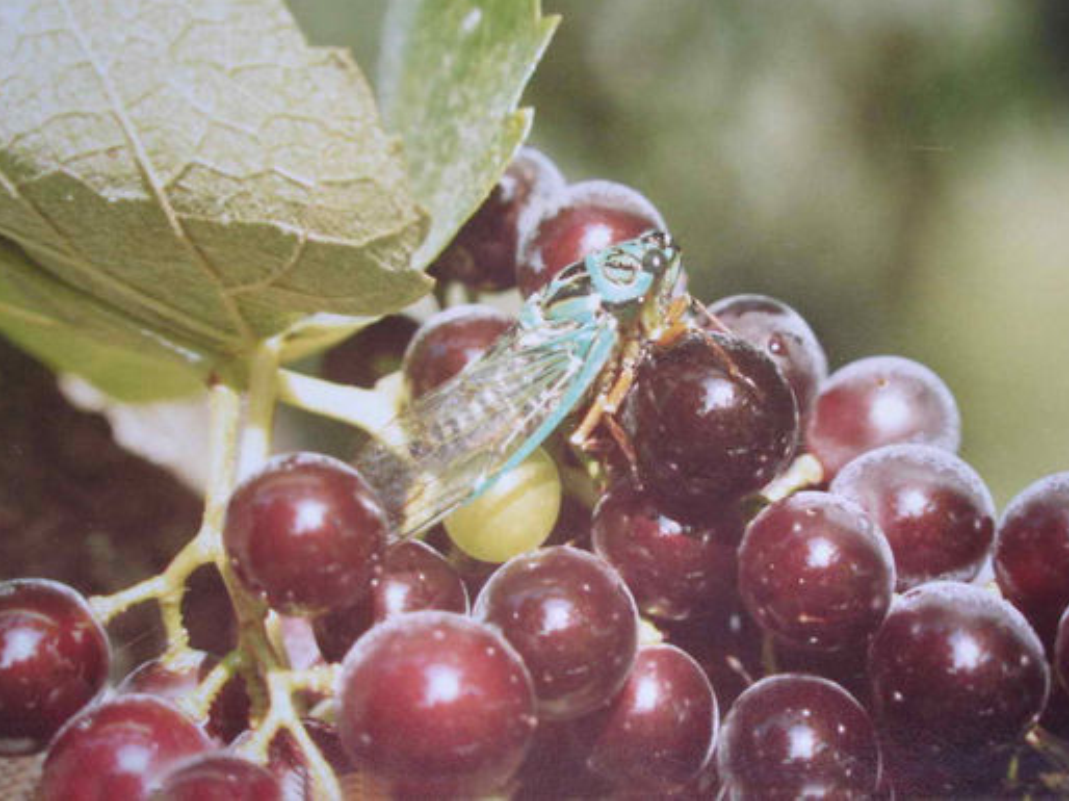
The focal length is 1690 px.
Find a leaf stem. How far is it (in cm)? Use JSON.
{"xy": [261, 406], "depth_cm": 16.6}
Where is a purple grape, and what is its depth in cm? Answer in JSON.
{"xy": [435, 704], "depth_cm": 13.7}
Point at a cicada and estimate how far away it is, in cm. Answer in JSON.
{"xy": [529, 381], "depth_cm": 15.7}
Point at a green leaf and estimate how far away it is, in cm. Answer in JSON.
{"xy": [458, 69], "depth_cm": 18.1}
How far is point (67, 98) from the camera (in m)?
0.147
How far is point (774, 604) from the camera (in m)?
0.152
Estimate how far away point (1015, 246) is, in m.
0.235
